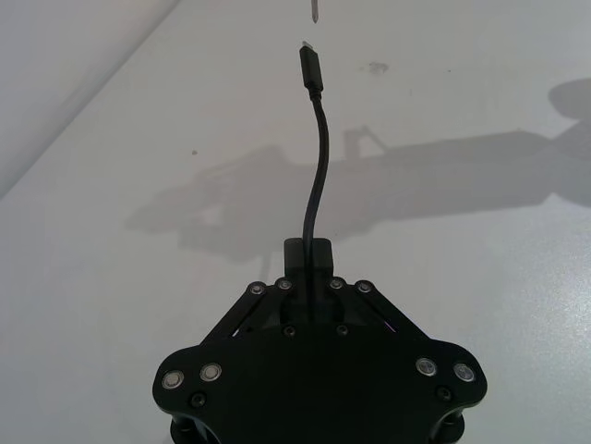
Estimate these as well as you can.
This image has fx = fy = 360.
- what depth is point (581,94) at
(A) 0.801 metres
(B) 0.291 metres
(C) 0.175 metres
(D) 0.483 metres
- B
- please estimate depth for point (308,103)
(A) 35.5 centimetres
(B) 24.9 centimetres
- A
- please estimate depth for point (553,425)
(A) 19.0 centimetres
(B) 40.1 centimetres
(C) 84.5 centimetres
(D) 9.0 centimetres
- A
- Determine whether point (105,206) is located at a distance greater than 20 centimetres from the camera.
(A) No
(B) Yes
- B
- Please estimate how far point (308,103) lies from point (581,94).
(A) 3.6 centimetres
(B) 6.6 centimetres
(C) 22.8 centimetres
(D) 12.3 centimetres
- C
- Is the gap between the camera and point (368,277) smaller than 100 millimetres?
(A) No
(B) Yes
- A
